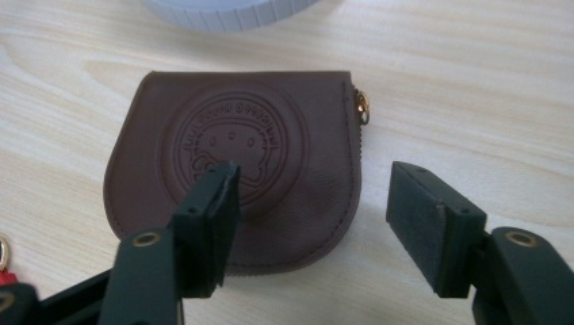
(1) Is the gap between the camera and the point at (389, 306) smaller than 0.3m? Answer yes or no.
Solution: Yes.
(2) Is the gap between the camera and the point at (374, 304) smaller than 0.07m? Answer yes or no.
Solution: No.
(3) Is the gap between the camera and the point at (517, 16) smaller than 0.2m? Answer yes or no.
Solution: Yes.
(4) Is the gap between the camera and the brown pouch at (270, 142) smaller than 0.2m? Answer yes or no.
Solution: Yes.
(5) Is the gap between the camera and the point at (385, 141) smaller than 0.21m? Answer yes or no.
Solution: Yes.
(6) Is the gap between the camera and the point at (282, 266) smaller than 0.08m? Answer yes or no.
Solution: No.
